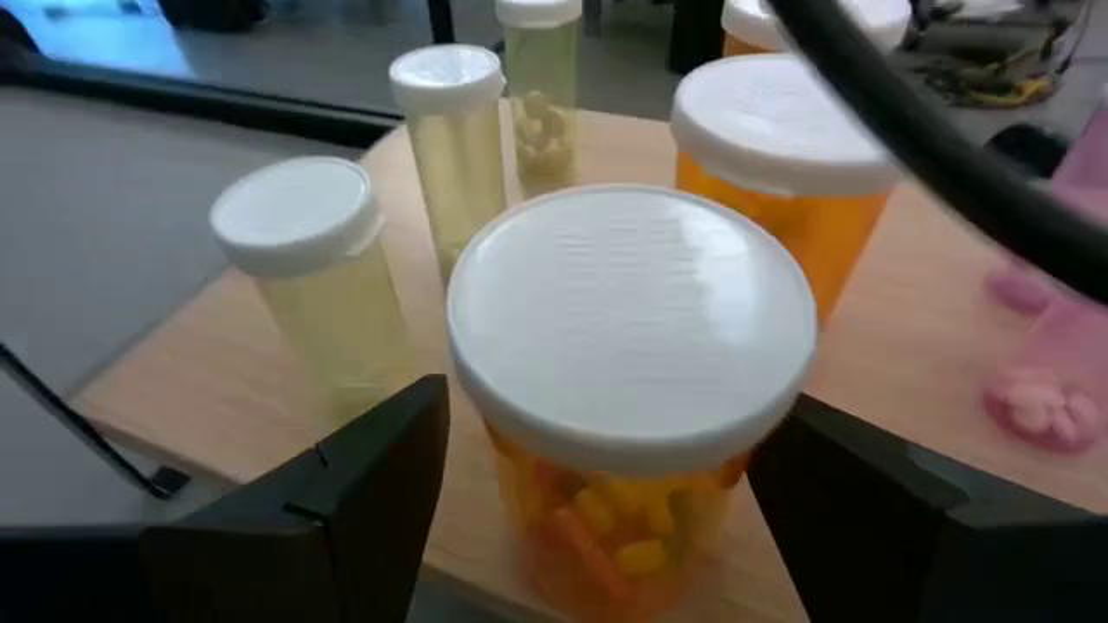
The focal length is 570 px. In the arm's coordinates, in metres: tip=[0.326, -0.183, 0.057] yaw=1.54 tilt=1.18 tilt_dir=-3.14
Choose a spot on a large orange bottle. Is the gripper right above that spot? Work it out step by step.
Large orange bottle: pixel (632, 331)
Where the gripper would land: (606, 405)
Error right in the image ≈ 0.002 m
Error up in the image ≈ -0.014 m, after correcting for the viewing angle (in raw pixels, the point is above the landing spot)
Image right, in the arm's axes = (cos(yaw), sin(yaw)) = (cos(1.54), sin(1.54)) = (0.031, 1.000)
Image up, in the arm's axes = (-sin(yaw), cos(yaw)) = (-1.000, 0.031)
Move = error right · image right + error up · image up = 0.002 · (0.031, 1.000) + (-0.014) · (-1.000, 0.031) = (0.014, 0.002) m
New position = tip + move = (0.326, -0.183) + (0.014, 0.002) = (0.340, -0.181) m
Distance to move = √(0.014² + 0.002²) = 0.014 m
Lined up (within 0.02 m)? 0.014 < 0.02, so yes
